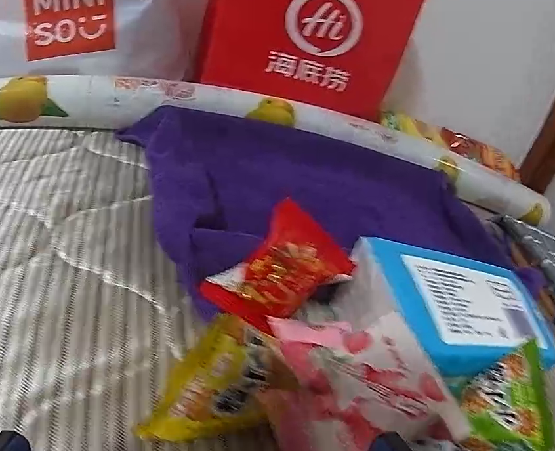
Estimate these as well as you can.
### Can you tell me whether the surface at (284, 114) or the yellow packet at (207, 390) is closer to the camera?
the yellow packet at (207, 390)

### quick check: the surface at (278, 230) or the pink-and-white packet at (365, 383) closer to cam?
the pink-and-white packet at (365, 383)

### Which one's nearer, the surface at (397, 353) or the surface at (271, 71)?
the surface at (397, 353)

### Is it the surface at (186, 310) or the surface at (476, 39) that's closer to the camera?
the surface at (186, 310)

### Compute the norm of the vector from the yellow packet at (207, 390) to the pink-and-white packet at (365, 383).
6.4 cm

